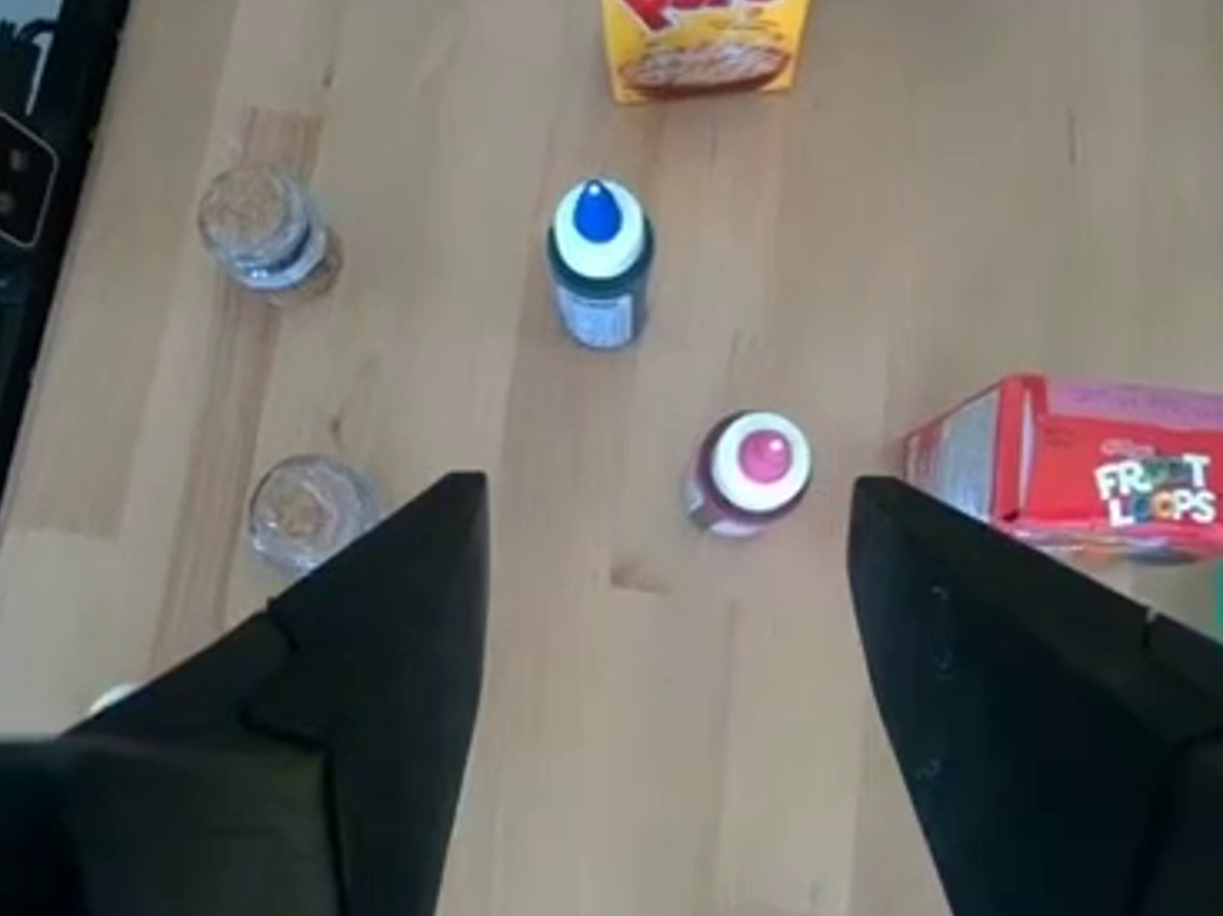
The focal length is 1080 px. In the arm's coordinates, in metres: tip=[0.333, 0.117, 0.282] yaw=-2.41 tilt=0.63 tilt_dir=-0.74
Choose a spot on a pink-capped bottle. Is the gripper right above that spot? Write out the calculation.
Pink-capped bottle: at (758, 471)
Where the gripper would land: (661, 607)
Gap right in the image ~ 0.027 m
Gap up in the image ~ 0.035 m
Image right, in the arm's axes = (cos(yaw), sin(yaw)) = (cos(-2.41), sin(-2.41)) = (-0.744, -0.668)
Image up, in the arm's axes = (-sin(yaw), cos(yaw)) = (0.668, -0.744)
Move = gap right * image right + gap up * image up = 0.027 * (-0.744, -0.668) + 0.035 * (0.668, -0.744) = (0.003, -0.044) m
Goal = tip + move = (0.333, 0.117) + (0.003, -0.044) = (0.336, 0.073) m
Length of the move = sqrt(0.003**2 + (-0.044)**2) = 0.044 m
Lined up (within 0.02 m)? 0.044 >= 0.02, so no
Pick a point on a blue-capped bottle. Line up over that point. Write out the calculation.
Blue-capped bottle: at (598, 264)
Where the gripper would land: (661, 607)
Gap right in the image ~ -0.018 m
Gap up in the image ~ 0.100 m
Image right, in the arm's axes = (cos(yaw), sin(yaw)) = (cos(-2.41), sin(-2.41)) = (-0.744, -0.668)
Image up, in the arm's axes = (-sin(yaw), cos(yaw)) = (0.668, -0.744)
Move = gap right * image right + gap up * image up = -0.018 * (-0.744, -0.668) + 0.100 * (0.668, -0.744) = (0.080, -0.062) m
Goal = tip + move = (0.333, 0.117) + (0.080, -0.062) = (0.413, 0.055) m
Length of the move = sqrt(0.080**2 + (-0.062)**2) = 0.101 m
Lined up already (within 0.02 m)? 0.101 >= 0.02, so no
